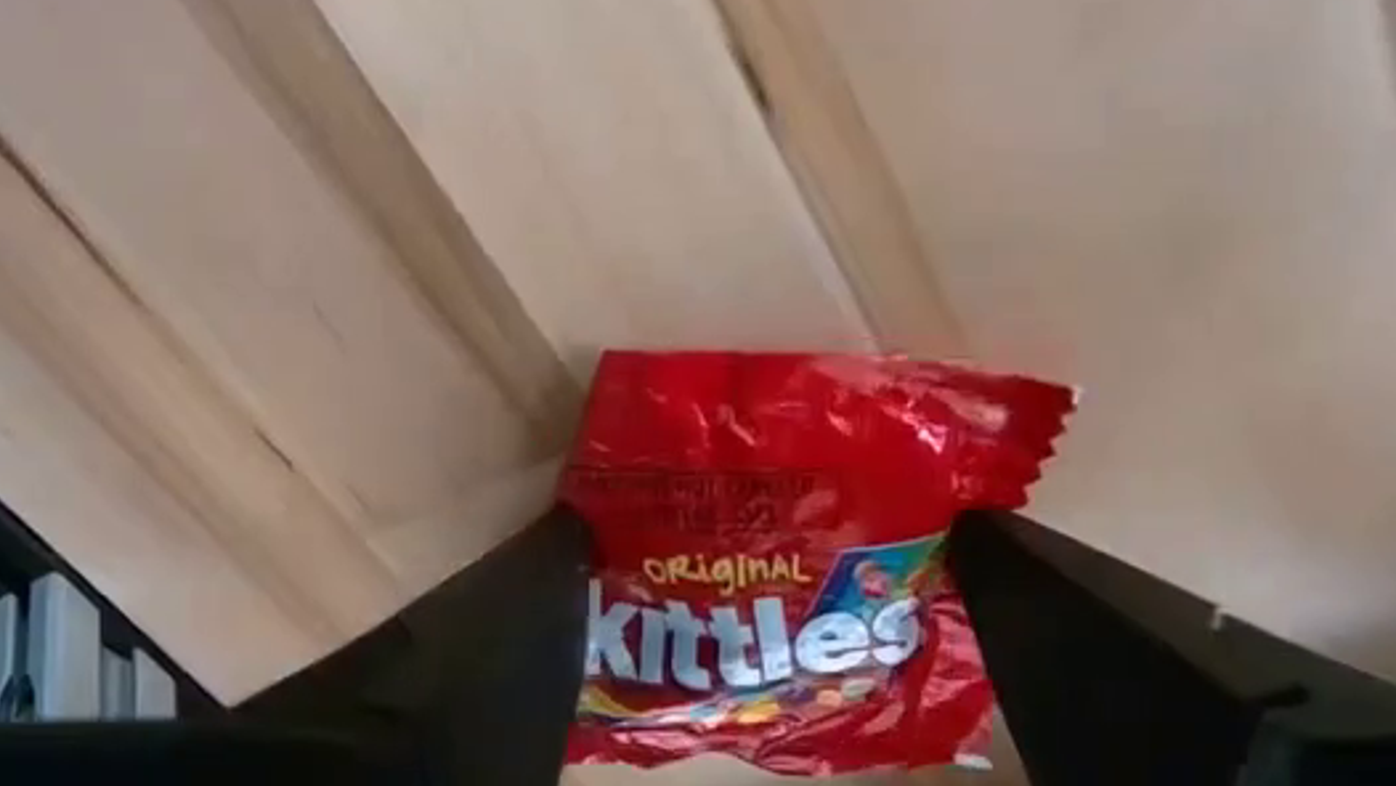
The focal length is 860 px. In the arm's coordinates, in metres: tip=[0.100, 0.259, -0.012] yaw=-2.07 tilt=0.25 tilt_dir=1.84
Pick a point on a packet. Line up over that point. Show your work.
Packet: pixel (776, 471)
Going straight down, the gripper lands at: (794, 539)
Offset right in the picture: about -0.002 m
Offset up in the picture: about 0.016 m
Picture right, in the arm's axes = (cos(yaw), sin(yaw)) = (cos(-2.07), sin(-2.07)) = (-0.479, -0.878)
Picture up, in the arm's axes = (-sin(yaw), cos(yaw)) = (0.878, -0.479)
Move = offset right * picture right + offset up * picture up = -0.002 * (-0.479, -0.878) + 0.016 * (0.878, -0.479) = (0.015, -0.006) m
Goal = tip + move = (0.100, 0.259) + (0.015, -0.006) = (0.115, 0.253) m
Length of the move = sqrt(0.015^2 + (-0.006)^2) = 0.016 m
Lined up before the move (within 0.02 m)? 0.016 < 0.02, so yes
